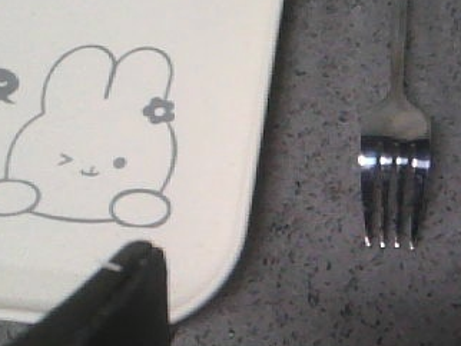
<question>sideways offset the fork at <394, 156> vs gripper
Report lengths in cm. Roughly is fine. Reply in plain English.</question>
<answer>The side-to-side move that centers the gripper on the fork at <394, 156> is 2 cm to the right.</answer>
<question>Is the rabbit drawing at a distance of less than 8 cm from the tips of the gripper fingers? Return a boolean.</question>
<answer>False</answer>
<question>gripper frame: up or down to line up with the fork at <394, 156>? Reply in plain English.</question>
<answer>For pointing at the fork at <394, 156>, the required vertical shift in the gripper frame is down.</answer>
